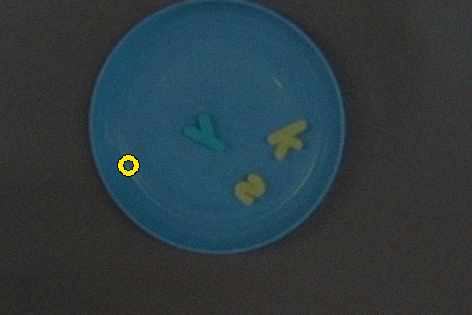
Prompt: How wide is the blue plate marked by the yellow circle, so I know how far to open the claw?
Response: about 7.8 inches

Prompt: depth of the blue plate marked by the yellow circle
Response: about 22.5 inches

